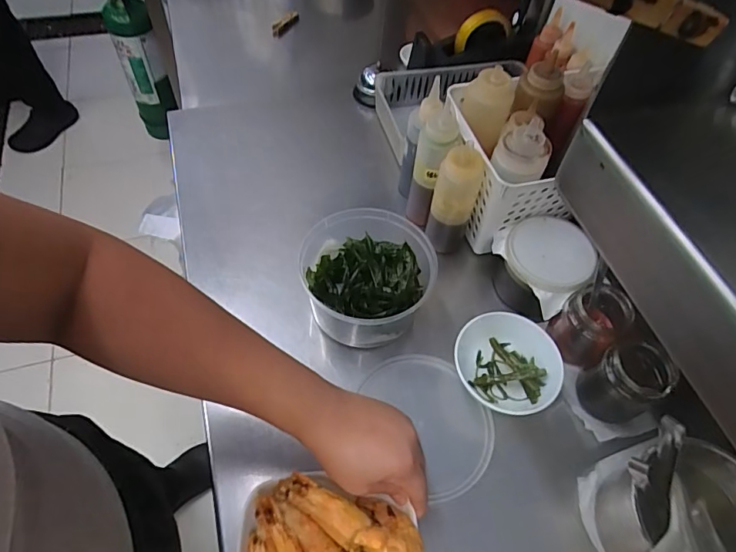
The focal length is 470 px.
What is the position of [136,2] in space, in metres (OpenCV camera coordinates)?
(-0.653, -0.769, 1.335)

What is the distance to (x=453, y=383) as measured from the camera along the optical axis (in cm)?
53.2

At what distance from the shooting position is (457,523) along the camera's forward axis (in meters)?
0.532

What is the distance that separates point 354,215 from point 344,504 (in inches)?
11.86

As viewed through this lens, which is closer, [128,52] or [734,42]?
[734,42]

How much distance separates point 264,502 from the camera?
0.384 meters

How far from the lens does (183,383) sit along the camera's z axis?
0.337m

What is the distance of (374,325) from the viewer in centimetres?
47.6

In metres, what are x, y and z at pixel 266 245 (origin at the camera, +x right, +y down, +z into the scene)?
(-0.132, -0.040, 0.617)

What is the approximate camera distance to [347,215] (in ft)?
1.781

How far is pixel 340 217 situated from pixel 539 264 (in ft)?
0.757

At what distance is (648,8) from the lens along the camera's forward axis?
136mm

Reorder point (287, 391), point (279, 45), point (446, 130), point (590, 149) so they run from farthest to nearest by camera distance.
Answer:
1. point (279, 45)
2. point (446, 130)
3. point (287, 391)
4. point (590, 149)

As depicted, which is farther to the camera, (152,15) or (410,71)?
(152,15)

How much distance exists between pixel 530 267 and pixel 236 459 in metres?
0.377

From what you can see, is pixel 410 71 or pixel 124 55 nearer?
pixel 410 71

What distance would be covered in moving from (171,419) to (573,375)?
111.1 cm

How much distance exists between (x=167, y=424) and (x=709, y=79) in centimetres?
137.2

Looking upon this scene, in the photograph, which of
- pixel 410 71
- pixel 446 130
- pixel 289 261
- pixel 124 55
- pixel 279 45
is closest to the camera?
pixel 446 130

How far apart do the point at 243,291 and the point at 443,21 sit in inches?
37.92

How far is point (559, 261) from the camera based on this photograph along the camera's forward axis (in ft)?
1.746

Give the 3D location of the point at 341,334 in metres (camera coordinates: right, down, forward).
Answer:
(-0.028, 0.064, 0.516)

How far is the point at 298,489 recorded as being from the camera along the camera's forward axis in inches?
15.17
